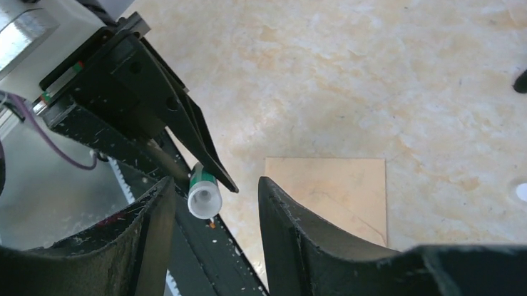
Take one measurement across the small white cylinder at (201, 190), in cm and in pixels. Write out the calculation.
Real size ≈ 1.7 cm
Endpoints: (189, 189), (219, 193)
Apparent size = √((219 - 189)² + (193 - 189)²) = 30 px
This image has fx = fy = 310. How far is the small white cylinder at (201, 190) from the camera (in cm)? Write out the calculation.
Depth = focal length · real size / apparent size = 310 · 1.7 / 30 = 17.6 cm
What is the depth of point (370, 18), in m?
0.446
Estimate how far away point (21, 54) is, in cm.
11.8
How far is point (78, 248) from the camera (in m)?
0.067
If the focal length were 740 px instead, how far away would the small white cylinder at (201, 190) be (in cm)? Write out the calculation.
Depth = focal length · real size / apparent size = 740 · 1.7 / 30 = 41.9 cm
